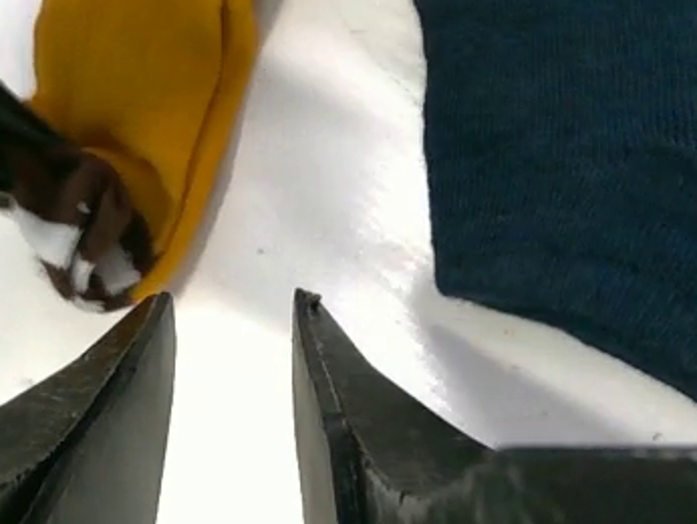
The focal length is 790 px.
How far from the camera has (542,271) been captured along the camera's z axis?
0.500ft

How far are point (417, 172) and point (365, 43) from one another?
0.109 ft

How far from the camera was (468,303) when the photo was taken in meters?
0.17

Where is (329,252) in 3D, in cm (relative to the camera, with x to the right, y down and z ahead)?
(-0.5, -0.2, 19.2)

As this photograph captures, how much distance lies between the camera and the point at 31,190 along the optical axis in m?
0.21

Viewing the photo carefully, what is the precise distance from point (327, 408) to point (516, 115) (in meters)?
0.08

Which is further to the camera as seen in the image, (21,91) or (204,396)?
(21,91)

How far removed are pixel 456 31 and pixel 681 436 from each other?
8.7cm

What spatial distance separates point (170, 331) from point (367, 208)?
6.2 cm

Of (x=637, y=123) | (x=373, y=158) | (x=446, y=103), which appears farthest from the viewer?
(x=373, y=158)

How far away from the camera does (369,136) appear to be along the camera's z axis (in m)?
0.18

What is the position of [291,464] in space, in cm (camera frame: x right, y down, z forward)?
(-1.5, 5.1, 20.1)

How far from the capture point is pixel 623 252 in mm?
144

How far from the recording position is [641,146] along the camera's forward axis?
0.463 ft

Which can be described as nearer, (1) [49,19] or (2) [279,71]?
(2) [279,71]

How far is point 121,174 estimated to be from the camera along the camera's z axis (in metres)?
0.21

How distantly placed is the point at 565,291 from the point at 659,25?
0.160 ft

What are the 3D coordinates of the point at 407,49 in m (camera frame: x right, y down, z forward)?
(0.013, -0.048, 0.177)

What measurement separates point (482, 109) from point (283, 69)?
6.0 centimetres

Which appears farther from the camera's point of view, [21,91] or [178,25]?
[21,91]

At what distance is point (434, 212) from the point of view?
0.16m

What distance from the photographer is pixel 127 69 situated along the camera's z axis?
215 millimetres

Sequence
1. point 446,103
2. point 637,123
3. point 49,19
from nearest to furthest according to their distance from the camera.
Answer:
point 637,123
point 446,103
point 49,19
